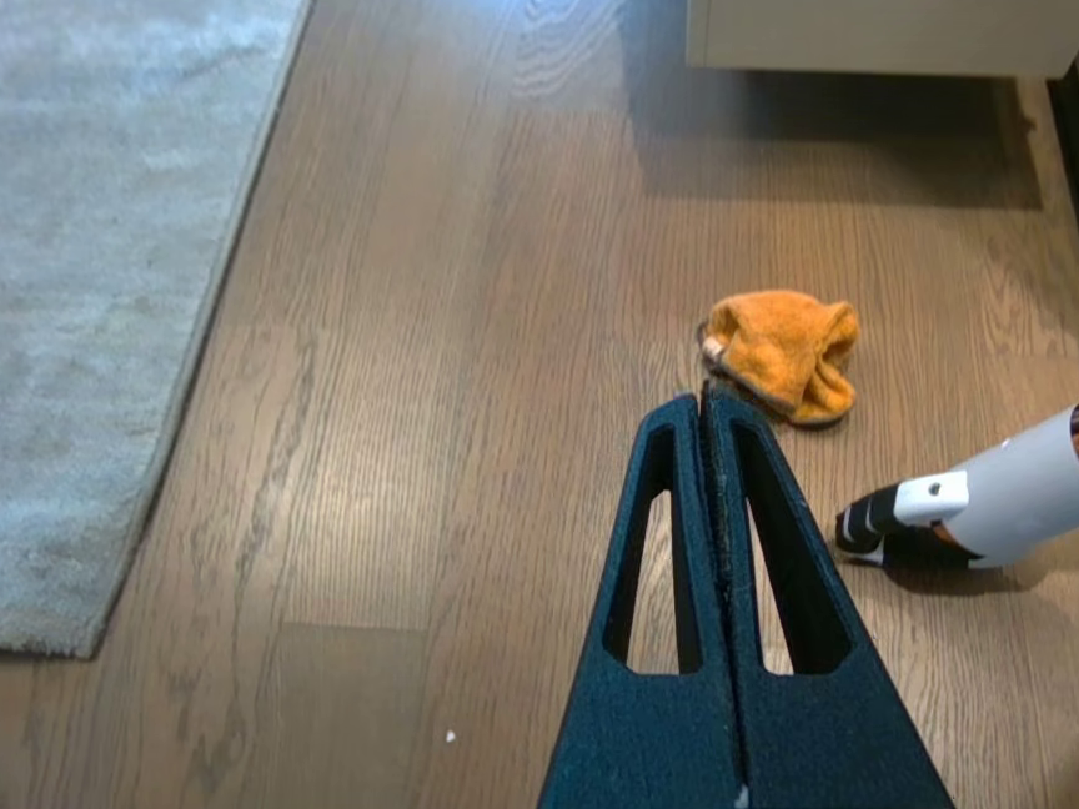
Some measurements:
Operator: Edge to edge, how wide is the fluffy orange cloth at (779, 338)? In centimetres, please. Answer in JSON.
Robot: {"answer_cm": 13.8}
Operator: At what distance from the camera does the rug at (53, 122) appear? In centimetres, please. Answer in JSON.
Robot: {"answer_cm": 92.6}
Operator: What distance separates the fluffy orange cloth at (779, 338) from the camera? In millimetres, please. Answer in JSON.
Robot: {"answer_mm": 740}
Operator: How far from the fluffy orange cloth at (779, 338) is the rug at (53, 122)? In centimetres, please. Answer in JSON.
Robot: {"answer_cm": 87.5}
